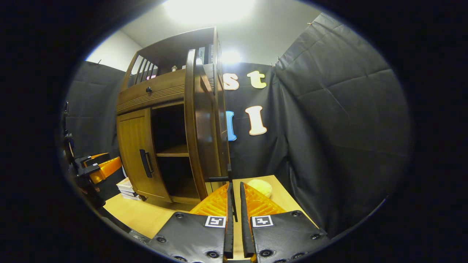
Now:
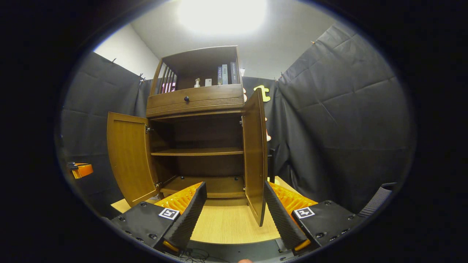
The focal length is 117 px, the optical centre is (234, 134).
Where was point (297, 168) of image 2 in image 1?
[297, 166]
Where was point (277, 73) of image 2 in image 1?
[273, 57]
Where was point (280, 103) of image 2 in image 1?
[277, 90]
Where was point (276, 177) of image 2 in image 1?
[269, 176]
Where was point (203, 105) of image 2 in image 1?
[166, 95]
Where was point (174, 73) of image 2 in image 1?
[154, 65]
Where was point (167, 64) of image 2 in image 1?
[143, 56]
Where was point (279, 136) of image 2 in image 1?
[277, 128]
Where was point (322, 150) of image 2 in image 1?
[327, 147]
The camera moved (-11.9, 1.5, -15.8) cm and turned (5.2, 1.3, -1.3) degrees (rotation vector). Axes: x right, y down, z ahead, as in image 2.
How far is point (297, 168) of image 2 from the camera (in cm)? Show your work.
Same point in image 1: (297, 166)
Lens distortion: too large to triangulate
Estimated depth ≈ 102.1 cm
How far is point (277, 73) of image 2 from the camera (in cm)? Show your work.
Same point in image 1: (273, 57)
Lens distortion: too large to triangulate
Estimated depth ≈ 145.5 cm
